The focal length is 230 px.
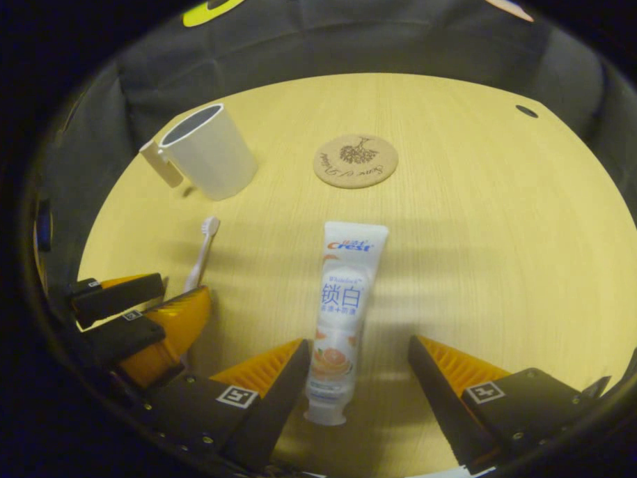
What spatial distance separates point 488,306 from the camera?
138 millimetres

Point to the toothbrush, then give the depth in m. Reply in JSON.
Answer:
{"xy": [202, 247], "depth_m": 0.226}

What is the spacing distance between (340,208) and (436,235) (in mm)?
94

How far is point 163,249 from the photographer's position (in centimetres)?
25.4

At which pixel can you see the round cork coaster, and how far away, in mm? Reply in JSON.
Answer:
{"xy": [355, 161], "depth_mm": 247}

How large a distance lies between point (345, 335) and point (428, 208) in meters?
0.146

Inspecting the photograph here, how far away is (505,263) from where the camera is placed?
14.8 cm

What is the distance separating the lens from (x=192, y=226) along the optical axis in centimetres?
25.6

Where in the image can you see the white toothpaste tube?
[342, 306]

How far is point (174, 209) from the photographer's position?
0.947ft

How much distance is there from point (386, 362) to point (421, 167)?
219mm

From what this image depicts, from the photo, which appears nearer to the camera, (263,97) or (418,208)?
(418,208)

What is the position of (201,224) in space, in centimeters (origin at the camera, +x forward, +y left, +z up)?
(25.4, 14.3, 2.3)

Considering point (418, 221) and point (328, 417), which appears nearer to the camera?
point (328, 417)

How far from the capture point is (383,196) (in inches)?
8.43

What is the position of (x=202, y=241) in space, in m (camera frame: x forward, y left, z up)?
(0.240, 0.133, 0.000)

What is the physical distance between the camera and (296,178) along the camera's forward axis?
254 millimetres

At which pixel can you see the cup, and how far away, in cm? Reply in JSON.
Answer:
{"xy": [207, 150], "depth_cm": 19.1}

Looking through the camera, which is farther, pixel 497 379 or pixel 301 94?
pixel 301 94

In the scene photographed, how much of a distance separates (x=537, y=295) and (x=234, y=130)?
34.3 centimetres

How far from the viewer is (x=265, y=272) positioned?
202 mm
